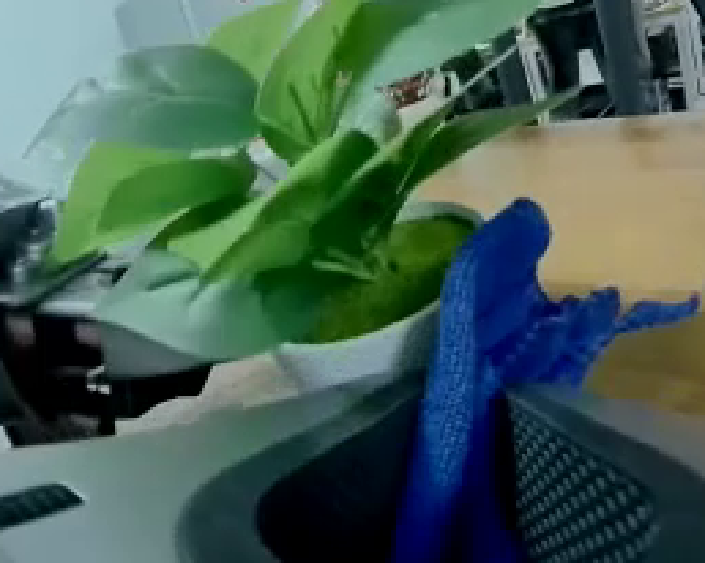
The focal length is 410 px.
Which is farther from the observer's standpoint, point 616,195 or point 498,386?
point 616,195

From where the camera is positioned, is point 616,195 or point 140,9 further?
point 140,9

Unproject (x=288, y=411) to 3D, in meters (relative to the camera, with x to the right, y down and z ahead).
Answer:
(-0.015, 0.029, 0.097)

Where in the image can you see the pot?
[342,359]

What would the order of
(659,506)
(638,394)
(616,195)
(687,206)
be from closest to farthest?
(659,506) < (638,394) < (687,206) < (616,195)

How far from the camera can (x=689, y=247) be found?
188mm

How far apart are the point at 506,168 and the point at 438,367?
1.210 ft

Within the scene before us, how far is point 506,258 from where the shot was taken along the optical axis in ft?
0.351

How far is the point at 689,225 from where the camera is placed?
0.656 ft

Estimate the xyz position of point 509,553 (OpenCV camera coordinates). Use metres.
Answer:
(0.036, 0.073, 0.099)

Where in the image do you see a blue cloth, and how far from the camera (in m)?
(471,408), 0.099 m

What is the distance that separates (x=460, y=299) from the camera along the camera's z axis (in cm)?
10.4

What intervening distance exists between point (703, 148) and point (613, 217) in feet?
0.427

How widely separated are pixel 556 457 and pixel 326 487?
0.153 ft

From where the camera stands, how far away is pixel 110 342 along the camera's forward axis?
0.556 ft

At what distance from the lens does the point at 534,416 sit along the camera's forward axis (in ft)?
0.291

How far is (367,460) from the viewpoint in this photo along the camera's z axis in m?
0.092

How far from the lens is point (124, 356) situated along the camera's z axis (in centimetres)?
17.2

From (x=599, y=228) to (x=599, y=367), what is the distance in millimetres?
125
